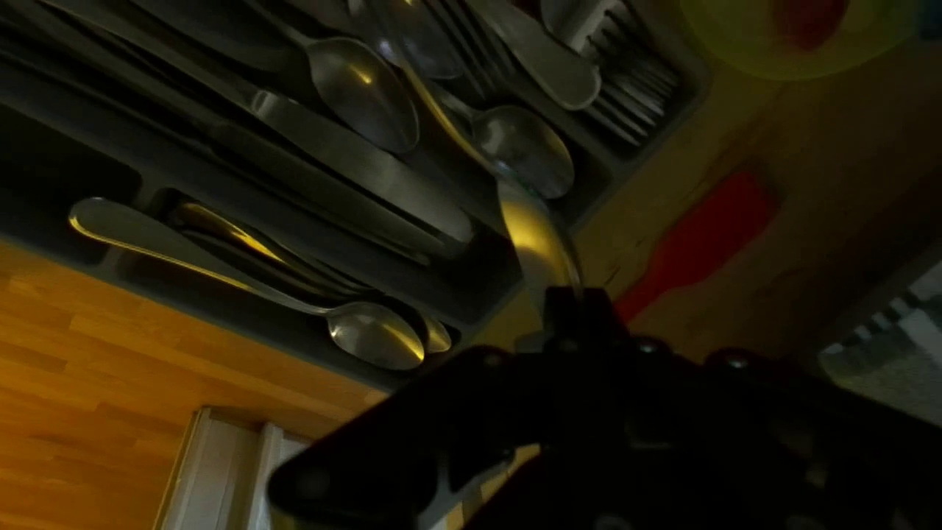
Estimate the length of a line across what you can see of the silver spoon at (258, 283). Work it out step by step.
Real size ≈ 19.1 cm
Endpoints: (74, 204), (424, 355)
Apparent size = √((424 - 74)² + (355 - 204)²) = 381 px
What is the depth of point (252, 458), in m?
1.688
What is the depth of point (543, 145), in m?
0.285
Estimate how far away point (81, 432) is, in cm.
166.2
